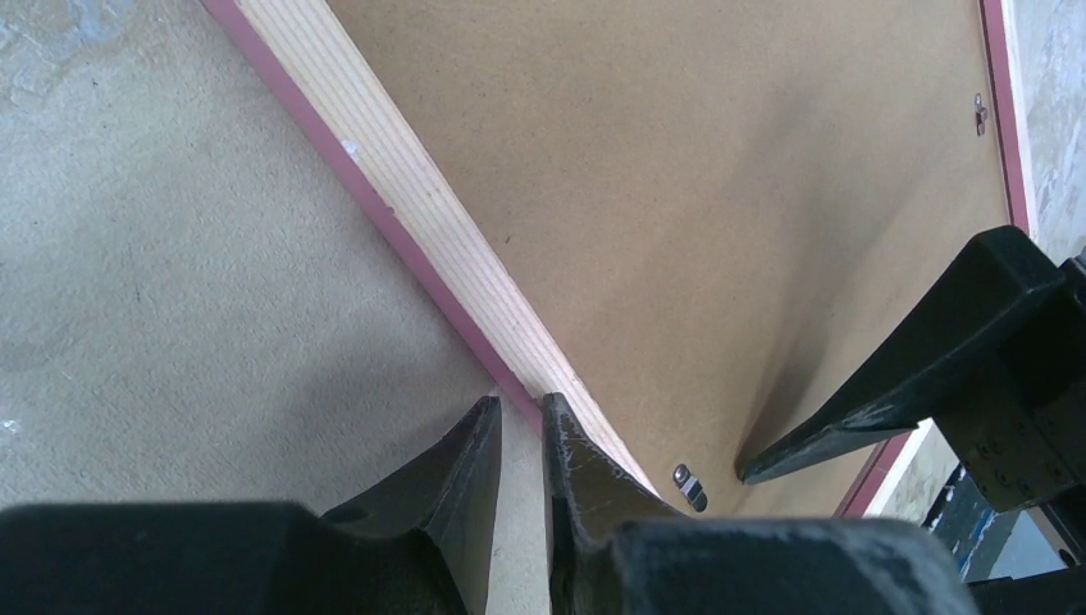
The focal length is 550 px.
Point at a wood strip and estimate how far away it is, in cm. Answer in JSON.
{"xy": [292, 39], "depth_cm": 11.3}
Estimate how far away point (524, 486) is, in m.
0.173
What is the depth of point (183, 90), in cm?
11.2
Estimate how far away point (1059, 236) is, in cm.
43.3
